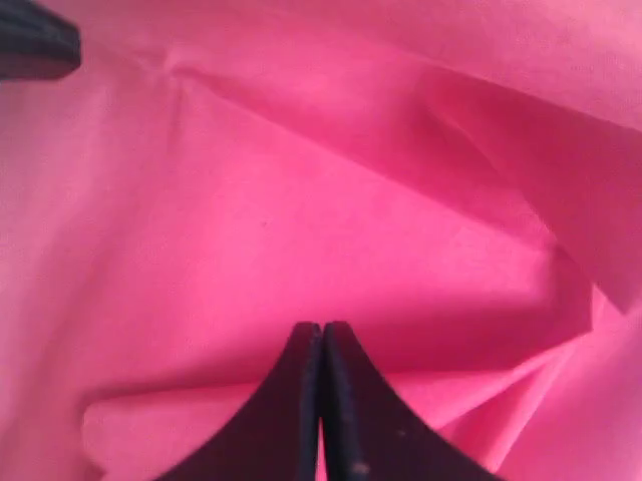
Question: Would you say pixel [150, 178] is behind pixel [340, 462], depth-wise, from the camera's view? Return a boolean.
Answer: true

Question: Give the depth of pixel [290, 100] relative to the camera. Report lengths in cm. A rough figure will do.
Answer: 22

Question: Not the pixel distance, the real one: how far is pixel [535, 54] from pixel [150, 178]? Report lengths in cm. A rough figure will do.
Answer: 18

